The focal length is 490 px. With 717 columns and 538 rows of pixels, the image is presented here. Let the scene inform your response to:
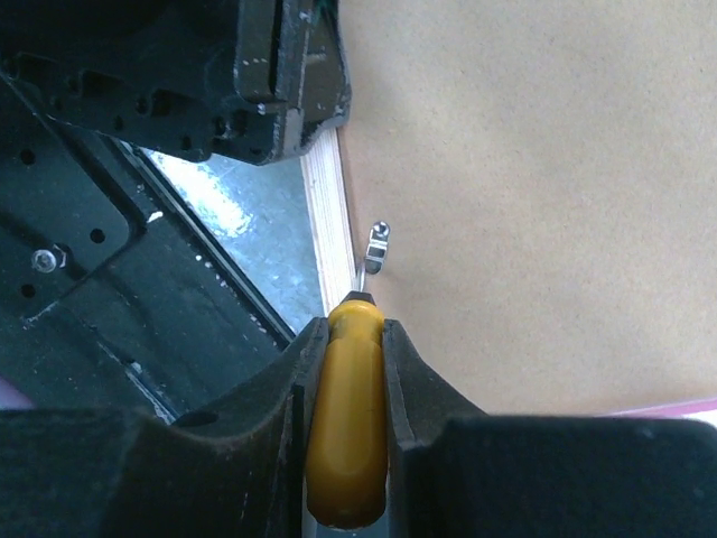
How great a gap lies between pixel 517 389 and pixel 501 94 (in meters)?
0.132

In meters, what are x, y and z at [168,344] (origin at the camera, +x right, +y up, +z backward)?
(-0.088, -0.035, -0.228)

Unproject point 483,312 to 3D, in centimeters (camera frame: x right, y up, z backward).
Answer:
(5.6, -1.9, -21.6)

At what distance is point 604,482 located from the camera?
0.098 feet

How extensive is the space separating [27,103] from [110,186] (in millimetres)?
42

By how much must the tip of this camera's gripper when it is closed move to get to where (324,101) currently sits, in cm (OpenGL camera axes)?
(-1.1, 7.3, -0.9)

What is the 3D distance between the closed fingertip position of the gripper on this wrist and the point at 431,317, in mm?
75

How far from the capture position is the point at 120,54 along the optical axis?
3.86 inches

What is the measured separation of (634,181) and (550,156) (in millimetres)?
39

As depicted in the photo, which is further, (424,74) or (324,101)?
(424,74)

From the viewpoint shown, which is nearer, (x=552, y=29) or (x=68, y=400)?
(x=552, y=29)

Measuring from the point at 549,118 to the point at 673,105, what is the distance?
0.173 feet

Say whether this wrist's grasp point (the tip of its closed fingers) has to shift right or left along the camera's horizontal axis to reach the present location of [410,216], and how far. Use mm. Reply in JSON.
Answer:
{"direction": "right", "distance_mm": 23}

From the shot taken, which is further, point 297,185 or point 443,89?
point 297,185

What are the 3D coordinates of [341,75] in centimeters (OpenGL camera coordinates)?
(-0.6, 6.6, -16.6)

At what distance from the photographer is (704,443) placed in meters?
0.031

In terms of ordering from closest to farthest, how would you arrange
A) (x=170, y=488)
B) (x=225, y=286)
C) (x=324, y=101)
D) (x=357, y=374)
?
(x=170, y=488) < (x=357, y=374) < (x=324, y=101) < (x=225, y=286)

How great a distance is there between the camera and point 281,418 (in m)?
0.075

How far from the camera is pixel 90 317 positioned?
0.733 ft

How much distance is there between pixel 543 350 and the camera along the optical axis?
0.221 meters

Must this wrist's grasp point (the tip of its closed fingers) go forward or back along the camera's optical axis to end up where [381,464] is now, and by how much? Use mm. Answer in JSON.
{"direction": "back", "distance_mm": 58}

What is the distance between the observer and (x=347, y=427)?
3.77 inches

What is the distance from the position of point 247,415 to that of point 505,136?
0.539ft

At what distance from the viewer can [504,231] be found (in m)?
0.207

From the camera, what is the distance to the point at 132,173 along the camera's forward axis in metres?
0.210

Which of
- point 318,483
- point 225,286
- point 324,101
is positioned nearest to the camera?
point 318,483

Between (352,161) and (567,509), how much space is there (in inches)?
7.14
